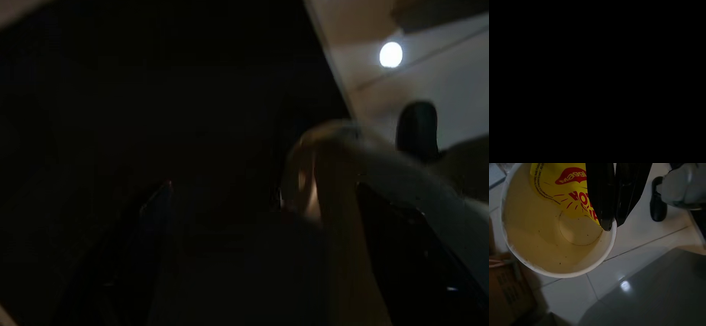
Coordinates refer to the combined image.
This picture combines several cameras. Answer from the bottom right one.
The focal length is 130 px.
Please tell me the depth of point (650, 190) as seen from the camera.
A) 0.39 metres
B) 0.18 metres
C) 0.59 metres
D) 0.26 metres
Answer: C) 0.59 metres
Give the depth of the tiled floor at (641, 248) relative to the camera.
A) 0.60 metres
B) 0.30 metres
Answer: A) 0.60 metres
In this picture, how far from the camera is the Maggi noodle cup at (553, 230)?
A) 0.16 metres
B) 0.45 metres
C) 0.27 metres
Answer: A) 0.16 metres
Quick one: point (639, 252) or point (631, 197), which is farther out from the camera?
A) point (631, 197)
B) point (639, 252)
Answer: B) point (639, 252)
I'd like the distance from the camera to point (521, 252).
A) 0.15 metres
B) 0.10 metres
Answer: B) 0.10 metres
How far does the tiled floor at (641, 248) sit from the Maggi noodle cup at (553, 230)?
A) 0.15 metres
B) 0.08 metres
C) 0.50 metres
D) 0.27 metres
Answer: C) 0.50 metres
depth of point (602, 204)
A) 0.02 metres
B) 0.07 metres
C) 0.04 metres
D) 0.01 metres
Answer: B) 0.07 metres
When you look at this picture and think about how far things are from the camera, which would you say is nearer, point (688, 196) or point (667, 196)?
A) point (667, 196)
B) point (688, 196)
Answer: B) point (688, 196)
